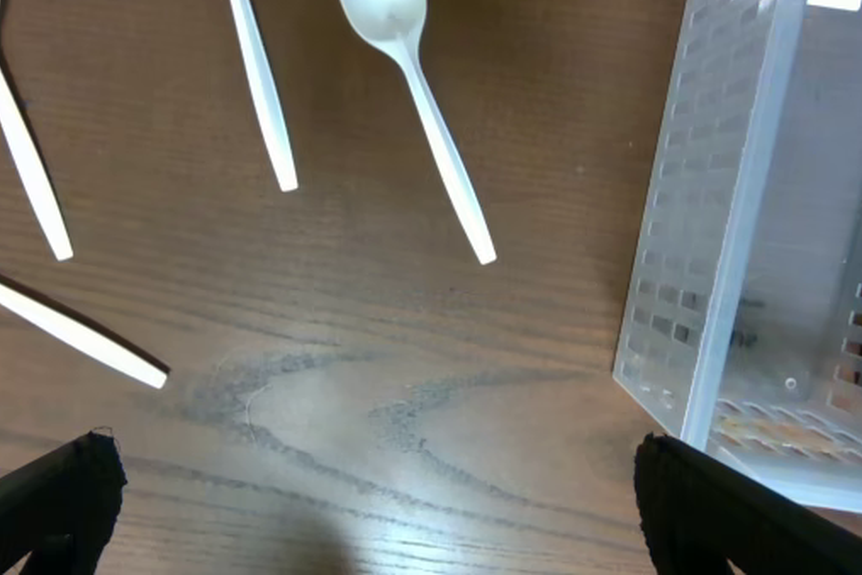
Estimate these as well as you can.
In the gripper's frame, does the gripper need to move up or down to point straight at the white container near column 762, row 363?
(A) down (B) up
(A) down
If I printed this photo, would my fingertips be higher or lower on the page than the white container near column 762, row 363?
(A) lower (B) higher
(A) lower
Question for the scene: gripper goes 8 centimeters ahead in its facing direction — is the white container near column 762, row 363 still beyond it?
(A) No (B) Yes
(B) Yes
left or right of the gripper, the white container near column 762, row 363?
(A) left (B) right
(B) right
